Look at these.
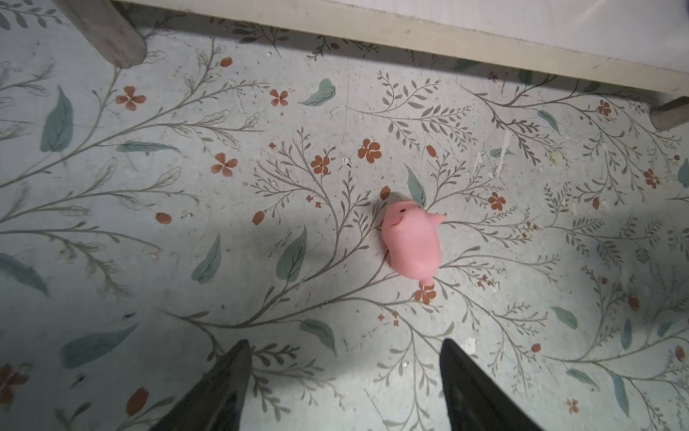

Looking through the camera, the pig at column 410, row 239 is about 14 centimeters away.
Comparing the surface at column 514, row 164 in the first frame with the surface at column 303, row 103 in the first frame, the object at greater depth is the surface at column 514, row 164 in the first frame.
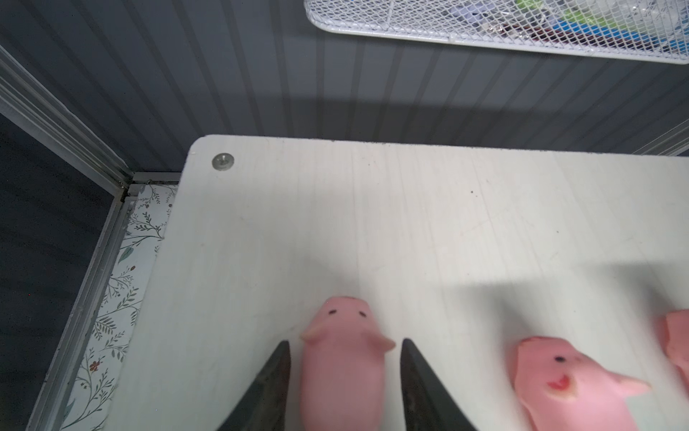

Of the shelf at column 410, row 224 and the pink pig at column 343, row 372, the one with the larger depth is the shelf.
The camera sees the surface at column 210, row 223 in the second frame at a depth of 12 centimeters.
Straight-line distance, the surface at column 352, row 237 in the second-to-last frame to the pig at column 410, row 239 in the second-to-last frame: 4 centimeters.
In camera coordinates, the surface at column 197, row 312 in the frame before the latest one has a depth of 13 centimeters.
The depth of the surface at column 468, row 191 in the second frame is 15 centimeters.
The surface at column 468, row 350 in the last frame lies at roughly 11 centimeters from the camera.
